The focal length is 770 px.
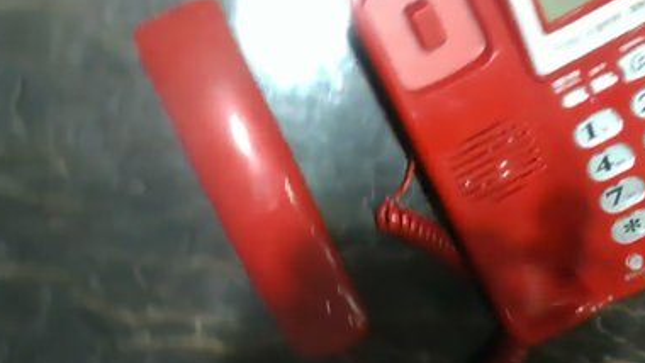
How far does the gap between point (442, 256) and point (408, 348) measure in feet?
0.189

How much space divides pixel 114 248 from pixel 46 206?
0.139 feet

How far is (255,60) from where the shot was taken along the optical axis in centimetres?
41.2

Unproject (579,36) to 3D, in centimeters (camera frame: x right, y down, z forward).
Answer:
(11.7, -6.6, 35.2)

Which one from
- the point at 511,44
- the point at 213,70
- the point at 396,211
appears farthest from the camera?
the point at 396,211

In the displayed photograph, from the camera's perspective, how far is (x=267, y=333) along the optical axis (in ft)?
1.399

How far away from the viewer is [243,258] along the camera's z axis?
1.282ft

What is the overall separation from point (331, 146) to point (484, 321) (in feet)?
0.428

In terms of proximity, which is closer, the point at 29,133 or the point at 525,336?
the point at 525,336

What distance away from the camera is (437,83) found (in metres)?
0.356

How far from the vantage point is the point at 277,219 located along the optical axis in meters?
0.382

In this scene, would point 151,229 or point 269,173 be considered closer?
point 269,173

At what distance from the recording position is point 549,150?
1.195ft

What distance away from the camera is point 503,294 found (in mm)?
382

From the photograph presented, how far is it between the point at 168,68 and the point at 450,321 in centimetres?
20.3

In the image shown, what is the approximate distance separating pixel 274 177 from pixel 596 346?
209mm

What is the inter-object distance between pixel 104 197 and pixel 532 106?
0.228m

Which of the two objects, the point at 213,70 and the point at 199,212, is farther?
the point at 199,212

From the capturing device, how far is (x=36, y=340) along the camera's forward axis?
428 millimetres

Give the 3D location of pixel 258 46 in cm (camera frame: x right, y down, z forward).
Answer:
(-3.4, -7.1, 41.1)

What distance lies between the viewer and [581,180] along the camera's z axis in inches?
14.54

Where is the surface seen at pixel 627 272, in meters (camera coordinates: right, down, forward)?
(0.155, 0.046, 0.385)

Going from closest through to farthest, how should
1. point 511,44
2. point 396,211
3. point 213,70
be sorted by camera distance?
point 511,44, point 213,70, point 396,211
